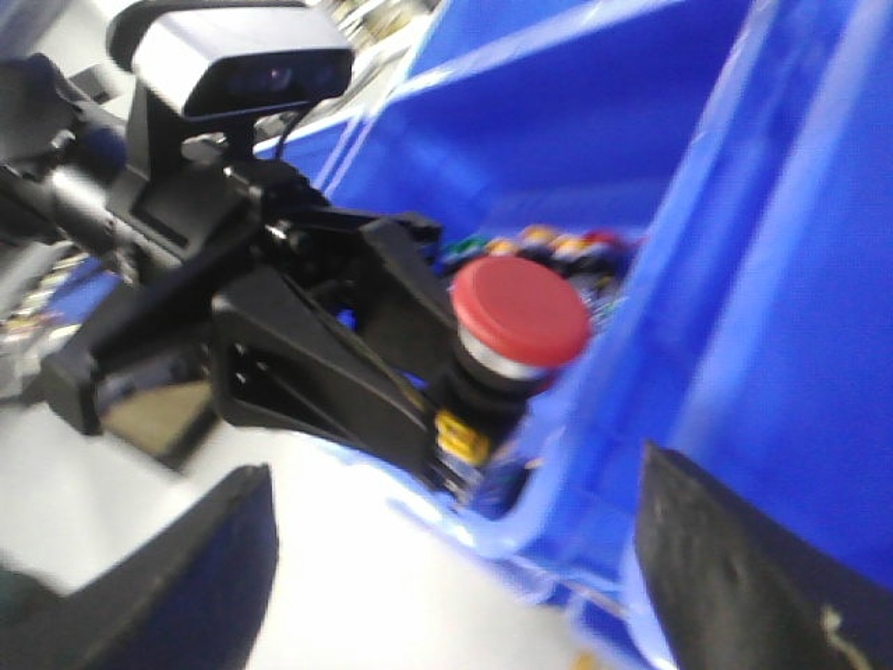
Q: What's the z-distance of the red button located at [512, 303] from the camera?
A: approx. 0.177 meters
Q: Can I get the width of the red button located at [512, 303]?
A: approx. 0.038 meters
